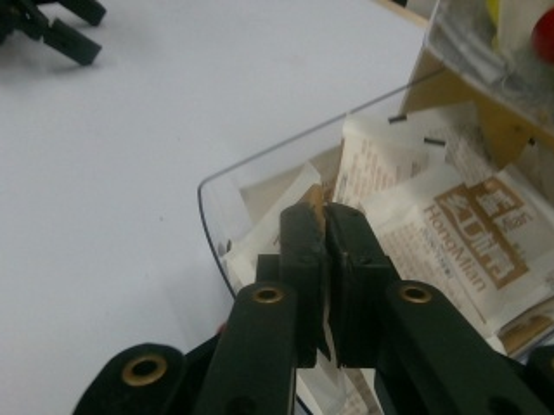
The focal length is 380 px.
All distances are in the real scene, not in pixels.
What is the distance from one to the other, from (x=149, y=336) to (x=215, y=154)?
0.130 m

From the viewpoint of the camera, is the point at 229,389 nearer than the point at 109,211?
Yes

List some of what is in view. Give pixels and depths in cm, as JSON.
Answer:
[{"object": "printed packet", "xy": [478, 234], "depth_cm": 14.9}]

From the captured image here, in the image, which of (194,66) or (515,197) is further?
(194,66)

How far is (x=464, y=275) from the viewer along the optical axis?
0.142 m

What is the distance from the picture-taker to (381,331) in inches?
2.98

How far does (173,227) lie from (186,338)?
67mm

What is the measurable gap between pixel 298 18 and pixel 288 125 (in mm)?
196

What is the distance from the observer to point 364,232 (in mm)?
90

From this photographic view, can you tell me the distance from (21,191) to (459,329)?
0.837 ft

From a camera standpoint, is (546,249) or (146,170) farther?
(146,170)

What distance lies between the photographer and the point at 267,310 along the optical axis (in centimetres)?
6.6

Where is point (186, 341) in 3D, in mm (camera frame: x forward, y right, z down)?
(178, -43, 63)

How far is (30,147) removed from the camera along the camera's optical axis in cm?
25.7

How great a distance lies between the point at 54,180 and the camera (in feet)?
0.785

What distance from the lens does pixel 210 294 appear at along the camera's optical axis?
19.4 cm

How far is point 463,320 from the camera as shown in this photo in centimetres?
6.3

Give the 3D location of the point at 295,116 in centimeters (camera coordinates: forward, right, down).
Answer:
(29.7, 1.5, -7.2)
